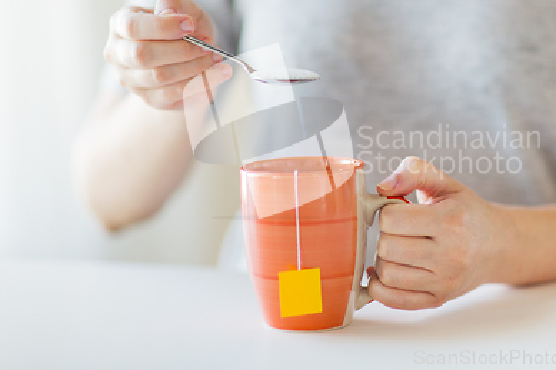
Estimate depth: the tea bag string. Answer in cm. Reply in plain English.
In this image, the depth of the tea bag string is roughly 54.8 cm.
I need the actual distance from the tea bag string located at (298, 223) to the orange tea in mug located at (308, 239), not the on-screen one. Answer in cm. Reply in plain English.
The Euclidean distance from the tea bag string located at (298, 223) to the orange tea in mug located at (308, 239) measures 1.2 cm.
What's the z-distance of the orange tea in mug from the camera? Answer in cm. Reply in plain English.
The image puts the orange tea in mug at a depth of 55.0 cm.
